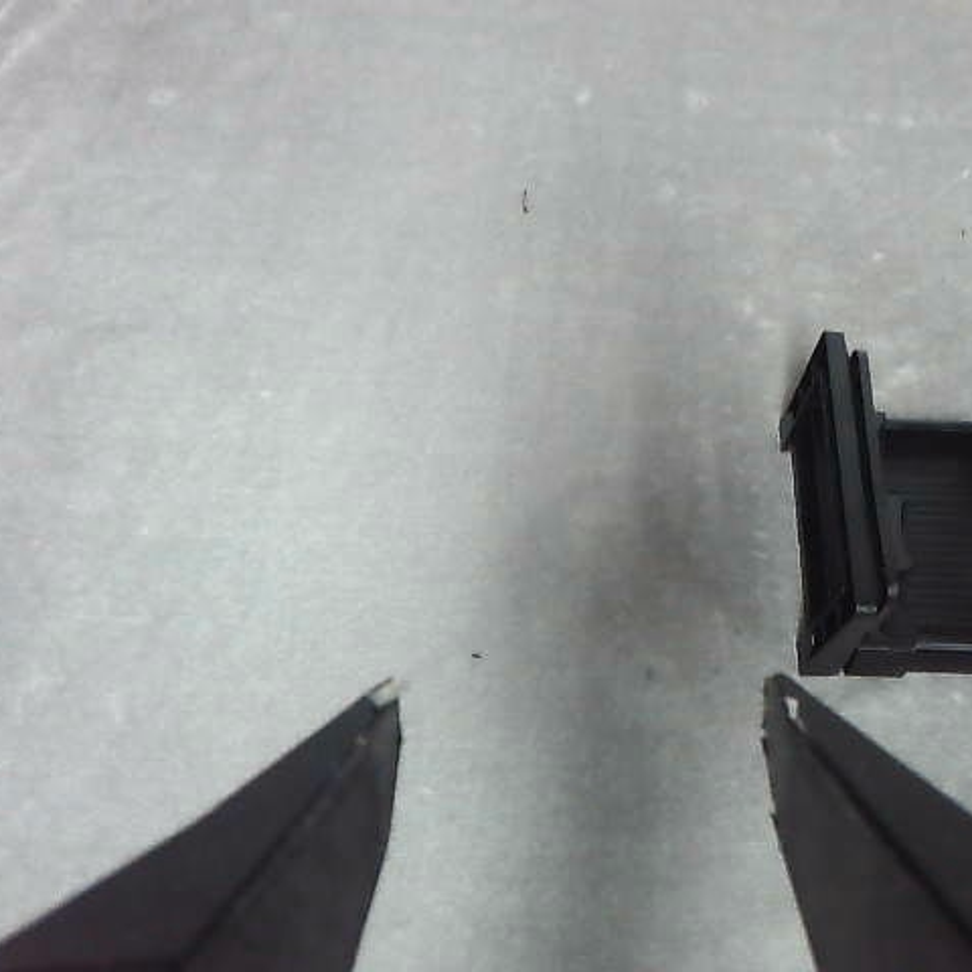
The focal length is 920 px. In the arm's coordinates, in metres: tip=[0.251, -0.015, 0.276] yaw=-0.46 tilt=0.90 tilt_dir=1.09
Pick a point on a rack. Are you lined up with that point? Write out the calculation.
Rack: pixel (934, 535)
Spot straight below the gripper: (575, 924)
Error right in the picture: about 0.158 m
Error up in the picture: about 0.154 m
Picture right, in the arm's axes = (cos(yaw), sin(yaw)) = (cos(-0.46), sin(-0.46)) = (0.896, -0.444)
Picture up, in the arm's axes = (-sin(yaw), cos(yaw)) = (0.444, 0.896)
Move = error right * picture right + error up * picture up = 0.158 * (0.896, -0.444) + 0.154 * (0.444, 0.896) = (0.210, 0.068) m
Goal = tip + move = (0.251, -0.015) + (0.210, 0.068) = (0.461, 0.053) m
Length of the move = sqrt(0.210^2 + 0.068^2) = 0.221 m
Lined up (within 0.02 m)? 0.221 >= 0.02, so no
